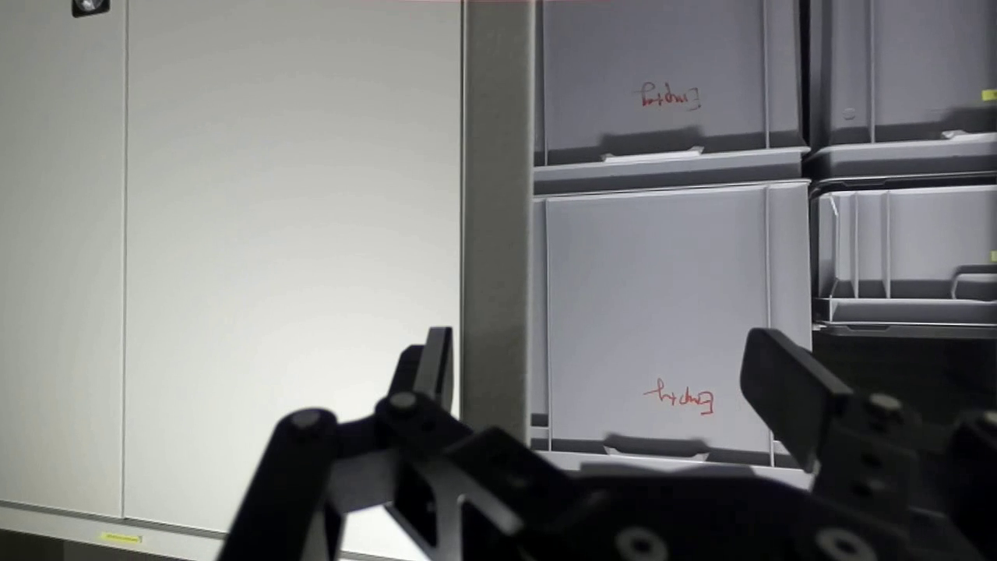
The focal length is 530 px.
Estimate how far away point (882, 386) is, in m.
0.708
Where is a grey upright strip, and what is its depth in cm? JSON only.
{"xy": [495, 234], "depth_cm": 13.2}
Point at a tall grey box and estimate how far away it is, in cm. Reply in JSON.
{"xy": [662, 297], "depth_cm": 74.0}
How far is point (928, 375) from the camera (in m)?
0.688
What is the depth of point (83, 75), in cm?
97.0
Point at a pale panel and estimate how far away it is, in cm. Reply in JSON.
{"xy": [292, 234], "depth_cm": 85.6}
